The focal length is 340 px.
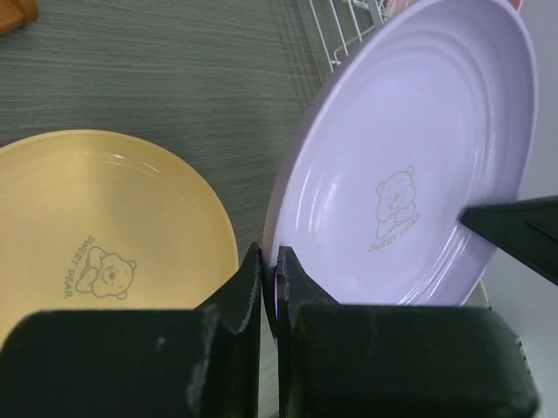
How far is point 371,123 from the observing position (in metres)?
0.154

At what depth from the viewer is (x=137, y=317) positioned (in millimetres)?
34

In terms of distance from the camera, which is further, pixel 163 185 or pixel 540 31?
pixel 540 31

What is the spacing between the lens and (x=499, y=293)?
2.342 ft

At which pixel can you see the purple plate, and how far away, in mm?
[418, 166], 189 mm

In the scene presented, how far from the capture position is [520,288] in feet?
2.242

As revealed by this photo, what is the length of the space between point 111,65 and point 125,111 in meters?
0.042

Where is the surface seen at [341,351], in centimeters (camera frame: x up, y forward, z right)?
(-1.3, 3.3, 0.6)

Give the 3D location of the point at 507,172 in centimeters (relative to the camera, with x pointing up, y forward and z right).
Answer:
(2.5, 21.8, 14.7)

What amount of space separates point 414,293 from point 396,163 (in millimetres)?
97

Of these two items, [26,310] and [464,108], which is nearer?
[464,108]

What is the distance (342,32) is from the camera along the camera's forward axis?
20.52 inches

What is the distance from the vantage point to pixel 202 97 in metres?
0.343

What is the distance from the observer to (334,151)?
0.149 metres

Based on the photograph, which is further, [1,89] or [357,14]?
[357,14]

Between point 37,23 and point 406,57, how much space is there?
11.02 inches

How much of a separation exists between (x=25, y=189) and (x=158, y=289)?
0.114 meters

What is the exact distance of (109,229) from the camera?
0.836ft
